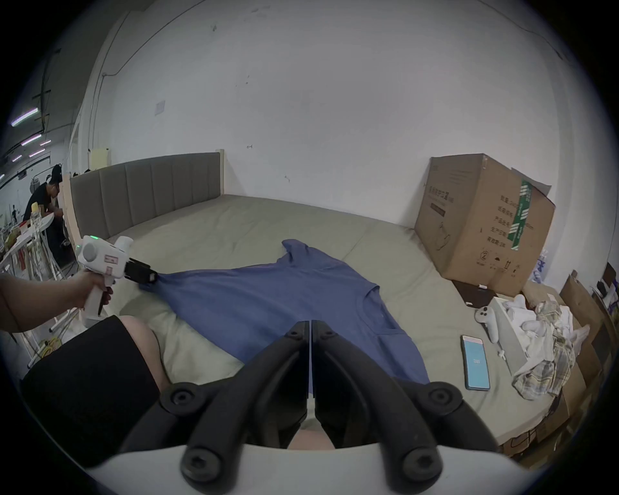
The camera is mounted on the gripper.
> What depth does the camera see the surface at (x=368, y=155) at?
The surface at (x=368, y=155) sits about 102.3 cm away.
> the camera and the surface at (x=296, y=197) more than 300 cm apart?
No.
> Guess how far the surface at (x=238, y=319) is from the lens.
I'd say 34.6 cm.
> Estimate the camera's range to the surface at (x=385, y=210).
Approximately 114.0 cm.
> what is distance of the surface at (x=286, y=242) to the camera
Roughly 64.7 cm from the viewpoint.
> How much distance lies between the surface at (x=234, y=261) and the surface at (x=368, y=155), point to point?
It comes to 99.9 cm.
